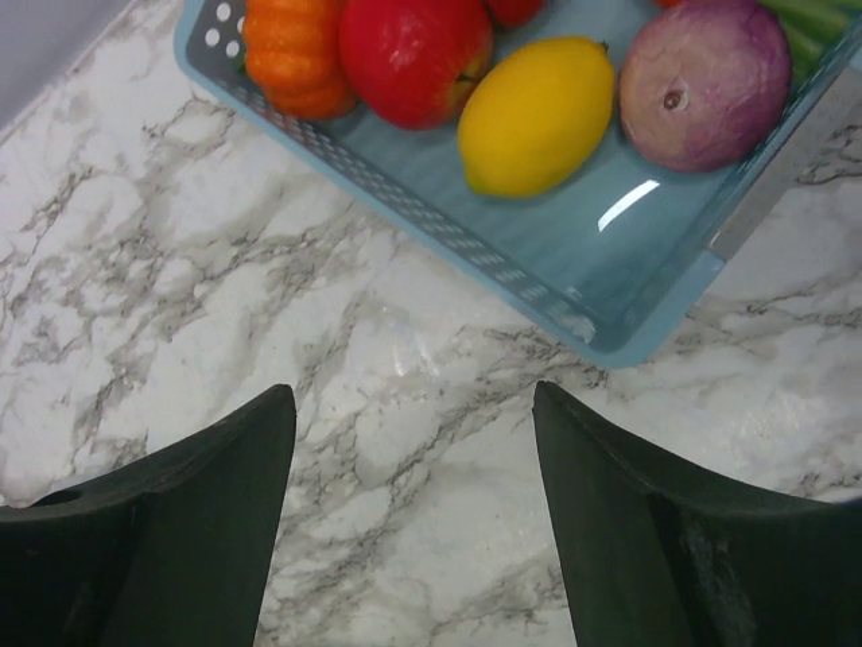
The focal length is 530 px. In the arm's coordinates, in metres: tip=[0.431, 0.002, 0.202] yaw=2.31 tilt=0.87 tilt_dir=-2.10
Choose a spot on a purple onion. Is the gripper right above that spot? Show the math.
Purple onion: pixel (707, 70)
Going straight down, the gripper lands at: (526, 343)
Offset right in the picture ≈ 0.090 m
Offset up in the picture ≈ 0.122 m
Picture right, in the arm's axes = (cos(yaw), sin(yaw)) = (cos(2.31), sin(2.31)) = (-0.674, 0.739)
Picture up, in the arm's axes = (-sin(yaw), cos(yaw)) = (-0.739, -0.674)
Move = offset right × picture right + offset up × picture up = 0.090 × (-0.674, 0.739) + 0.122 × (-0.739, -0.674) = (-0.151, -0.016) m
Goal = tip + move = (0.431, 0.002) + (-0.151, -0.016) = (0.280, -0.014) m
Length of the move = √((-0.151)² + (-0.016)²) = 0.152 m
Lined up (within 0.02 m)? 0.152 ≥ 0.02, so no
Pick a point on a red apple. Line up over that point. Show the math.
Red apple: pixel (414, 54)
Going straight down, the gripper lands at: (526, 343)
Offset right in the picture ≈ -0.039 m
Offset up in the picture ≈ 0.145 m
Picture right, in the arm's axes = (cos(yaw), sin(yaw)) = (cos(2.31), sin(2.31)) = (-0.674, 0.739)
Picture up, in the arm's axes = (-sin(yaw), cos(yaw)) = (-0.739, -0.674)
Move = offset right × picture right + offset up × picture up = -0.039 × (-0.674, 0.739) + 0.145 × (-0.739, -0.674) = (-0.081, -0.127) m
Goal = tip + move = (0.431, 0.002) + (-0.081, -0.127) = (0.350, -0.125) m
Length of the move = √((-0.081)² + (-0.127)²) = 0.151 m
Already lined up (within 0.02 m)? 0.151 ≥ 0.02, so no
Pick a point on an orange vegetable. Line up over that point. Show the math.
Orange vegetable: pixel (288, 34)
Going straight down, the gripper lands at: (526, 343)
Offset right in the picture ≈ -0.107 m
Offset up in the picture ≈ 0.165 m
Picture right, in the arm's axes = (cos(yaw), sin(yaw)) = (cos(2.31), sin(2.31)) = (-0.674, 0.739)
Picture up, in the arm's axes = (-sin(yaw), cos(yaw)) = (-0.739, -0.674)
Move = offset right × picture right + offset up × picture up = -0.107 × (-0.674, 0.739) + 0.165 × (-0.739, -0.674) = (-0.050, -0.190) m
Goal = tip + move = (0.431, 0.002) + (-0.050, -0.190) = (0.381, -0.188) m
Length of the move = √((-0.050)² + (-0.190)²) = 0.196 m
Already lined up (within 0.02 m)? 0.196 ≥ 0.02, so no
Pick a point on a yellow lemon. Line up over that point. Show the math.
Yellow lemon: pixel (536, 115)
Going straight down, the gripper lands at: (526, 343)
Offset right in the picture ≈ 0.017 m
Offset up in the picture ≈ 0.113 m
Picture right, in the arm's axes = (cos(yaw), sin(yaw)) = (cos(2.31), sin(2.31)) = (-0.674, 0.739)
Picture up, in the arm's axes = (-sin(yaw), cos(yaw)) = (-0.739, -0.674)
Move = offset right × picture right + offset up × picture up = 0.017 × (-0.674, 0.739) + 0.113 × (-0.739, -0.674) = (-0.095, -0.064) m
Goal = tip + move = (0.431, 0.002) + (-0.095, -0.064) = (0.336, -0.062) m
Length of the move = √((-0.095)² + (-0.064)²) = 0.115 m
Already lined up (within 0.02 m)? 0.115 ≥ 0.02, so no
